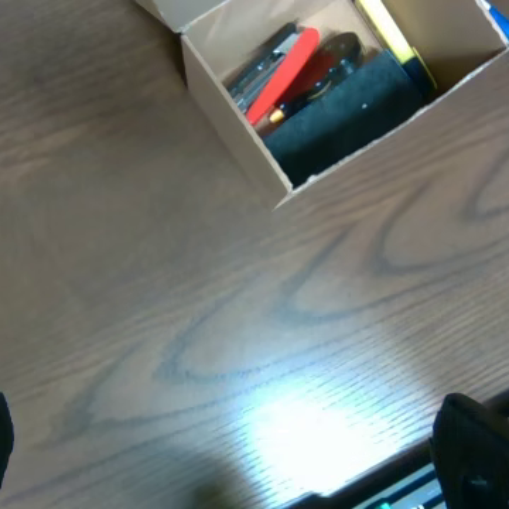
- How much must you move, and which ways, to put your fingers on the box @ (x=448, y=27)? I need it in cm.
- To touch the box, the robot must shift its gripper 17.5 cm to the right, 7.5 cm up and 31.6 cm forward.
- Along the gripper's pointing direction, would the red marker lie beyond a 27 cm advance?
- Yes
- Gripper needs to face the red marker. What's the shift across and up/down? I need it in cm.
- You point straight at the red marker after moving 7.1 cm to the right and 5.6 cm up.
